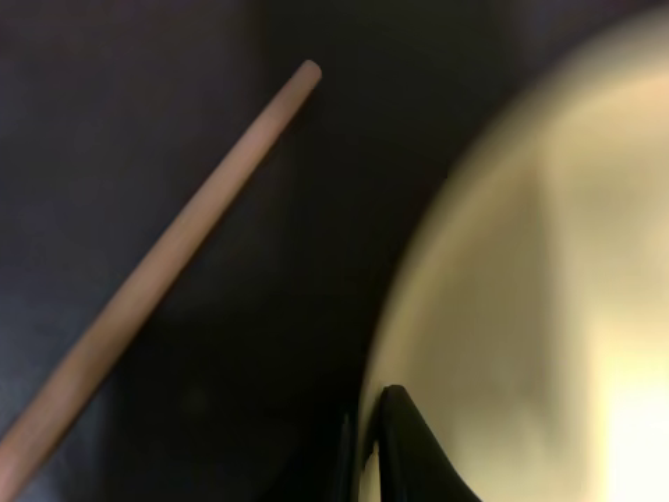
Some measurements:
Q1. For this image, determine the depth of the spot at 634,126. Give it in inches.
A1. 4.3in

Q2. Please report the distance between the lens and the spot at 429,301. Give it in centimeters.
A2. 9.8cm

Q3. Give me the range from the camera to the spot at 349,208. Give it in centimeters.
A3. 9.7cm

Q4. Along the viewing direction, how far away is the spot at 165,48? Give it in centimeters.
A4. 8.7cm

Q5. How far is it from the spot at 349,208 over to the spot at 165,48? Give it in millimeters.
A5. 47mm

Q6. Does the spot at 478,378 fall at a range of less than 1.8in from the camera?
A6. No

